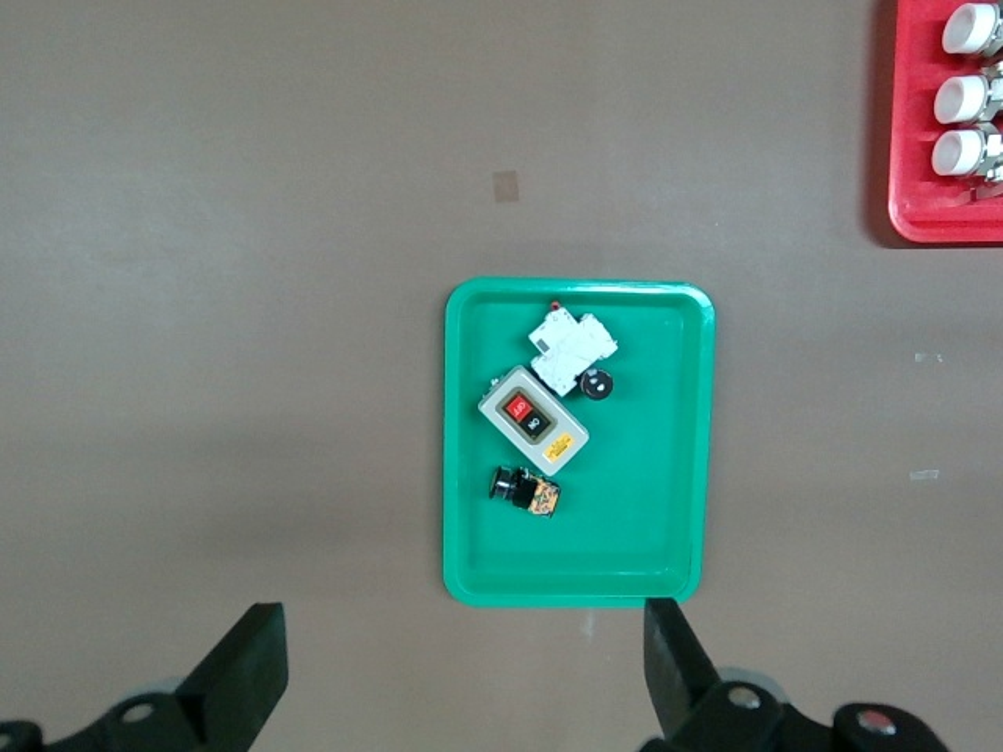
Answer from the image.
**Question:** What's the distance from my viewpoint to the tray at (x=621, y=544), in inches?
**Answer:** 25.2 inches

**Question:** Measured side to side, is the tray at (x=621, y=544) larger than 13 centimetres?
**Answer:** yes

